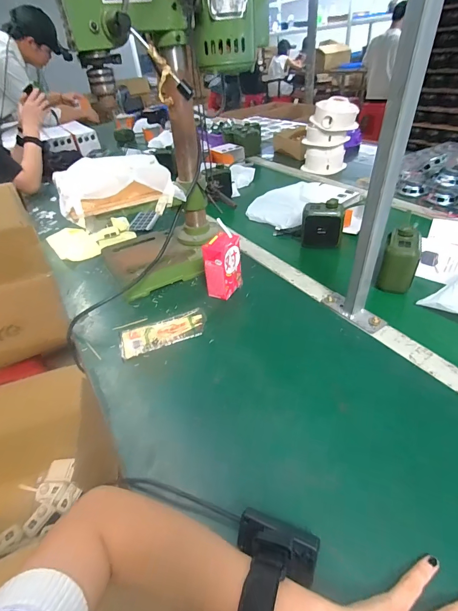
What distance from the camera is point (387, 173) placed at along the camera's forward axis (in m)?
0.391

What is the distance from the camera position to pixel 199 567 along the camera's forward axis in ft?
0.820

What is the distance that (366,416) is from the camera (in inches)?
16.34

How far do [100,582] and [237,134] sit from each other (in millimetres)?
1481

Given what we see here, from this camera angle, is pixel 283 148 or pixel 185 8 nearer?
pixel 185 8

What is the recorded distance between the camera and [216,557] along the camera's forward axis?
254mm

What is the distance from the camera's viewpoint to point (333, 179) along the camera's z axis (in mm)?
1135

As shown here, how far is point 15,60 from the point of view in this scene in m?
1.643

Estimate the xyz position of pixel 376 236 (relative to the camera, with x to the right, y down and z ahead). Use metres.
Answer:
(0.204, -0.095, 0.444)

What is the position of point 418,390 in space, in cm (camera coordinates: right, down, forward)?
(24.8, 11.1, 42.0)

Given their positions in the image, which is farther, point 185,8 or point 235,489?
point 185,8

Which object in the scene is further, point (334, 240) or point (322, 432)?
point (334, 240)

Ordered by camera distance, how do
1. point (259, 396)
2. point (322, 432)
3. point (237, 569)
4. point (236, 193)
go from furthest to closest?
point (236, 193), point (259, 396), point (322, 432), point (237, 569)

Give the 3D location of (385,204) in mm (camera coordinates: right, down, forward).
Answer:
(204, -131, 419)

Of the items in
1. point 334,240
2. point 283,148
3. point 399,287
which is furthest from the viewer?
point 283,148

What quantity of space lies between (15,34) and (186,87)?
1.842 metres

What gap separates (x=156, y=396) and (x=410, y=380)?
1.141 ft

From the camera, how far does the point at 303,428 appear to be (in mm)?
420

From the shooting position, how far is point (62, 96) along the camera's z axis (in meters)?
1.979

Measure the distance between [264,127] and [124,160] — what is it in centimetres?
135.3

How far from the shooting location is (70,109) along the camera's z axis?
6.775ft

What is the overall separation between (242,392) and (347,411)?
14.4cm

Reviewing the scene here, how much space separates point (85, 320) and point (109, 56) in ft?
1.401
